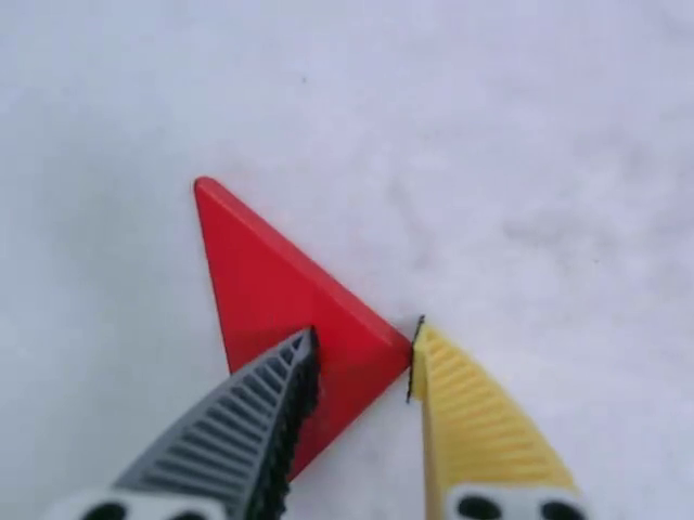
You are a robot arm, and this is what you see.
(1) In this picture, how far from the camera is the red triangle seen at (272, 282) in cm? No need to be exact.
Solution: The distance between the lens and the red triangle seen at (272, 282) is 12 centimetres.
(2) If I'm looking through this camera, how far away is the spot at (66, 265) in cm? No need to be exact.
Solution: The distance between the camera and the spot at (66, 265) comes out to 14 centimetres.
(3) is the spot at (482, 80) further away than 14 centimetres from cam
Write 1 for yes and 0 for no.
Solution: 0
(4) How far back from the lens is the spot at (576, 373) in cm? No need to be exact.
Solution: The camera depth at the spot at (576, 373) is 12 centimetres.
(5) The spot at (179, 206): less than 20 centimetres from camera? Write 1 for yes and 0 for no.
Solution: 1
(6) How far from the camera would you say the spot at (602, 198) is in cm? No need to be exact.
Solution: The spot at (602, 198) sits 10 centimetres from the camera.
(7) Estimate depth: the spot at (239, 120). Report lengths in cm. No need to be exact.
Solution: The camera is separated from the spot at (239, 120) by 12 centimetres.
